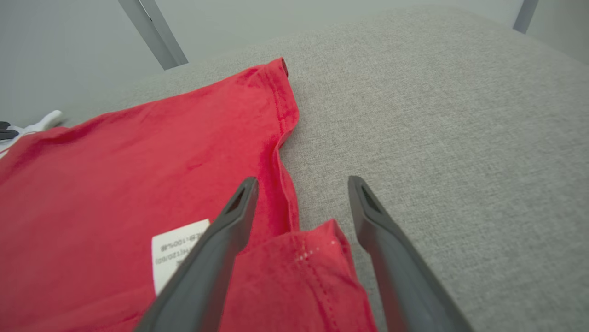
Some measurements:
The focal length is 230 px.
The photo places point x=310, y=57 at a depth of 24 cm.
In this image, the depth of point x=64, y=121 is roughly 26 cm.
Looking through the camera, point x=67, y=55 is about 55 cm away.
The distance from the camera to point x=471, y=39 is 22 cm.
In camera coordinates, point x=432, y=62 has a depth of 20 cm.
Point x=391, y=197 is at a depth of 12 cm.
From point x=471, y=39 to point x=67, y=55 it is 85 cm.
